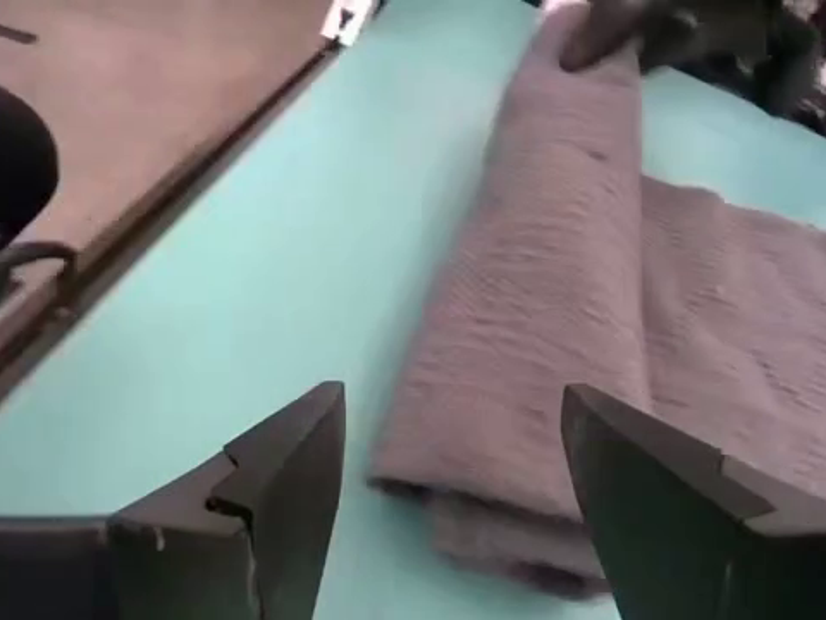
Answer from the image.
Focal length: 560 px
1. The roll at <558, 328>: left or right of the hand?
Relative to the gripper, the roll at <558, 328> is on the right.
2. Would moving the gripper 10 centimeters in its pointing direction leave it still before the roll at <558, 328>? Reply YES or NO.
NO
